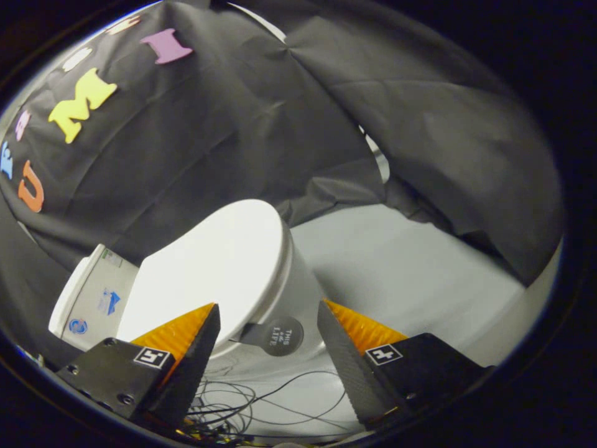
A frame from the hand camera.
- range delta the surface at 148,130 minus the surface at 122,292: 13.2 cm
- nearer the camera, the surface at 144,132 or the surface at 115,298: the surface at 115,298
- camera depth of the surface at 137,131: 45.4 cm
- the surface at 148,130 distance from the surface at 115,298: 62.7 cm
- the surface at 117,289 depth: 33.2 cm
